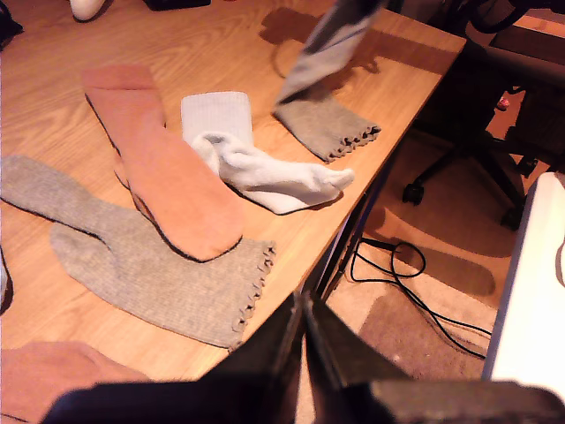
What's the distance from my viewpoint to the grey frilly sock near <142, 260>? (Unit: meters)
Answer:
About 0.290 m.
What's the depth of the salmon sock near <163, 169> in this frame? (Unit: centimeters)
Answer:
About 32.5 cm.
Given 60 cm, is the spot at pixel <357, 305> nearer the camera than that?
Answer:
No.
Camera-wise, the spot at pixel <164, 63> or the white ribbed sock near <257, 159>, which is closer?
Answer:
The white ribbed sock near <257, 159>.
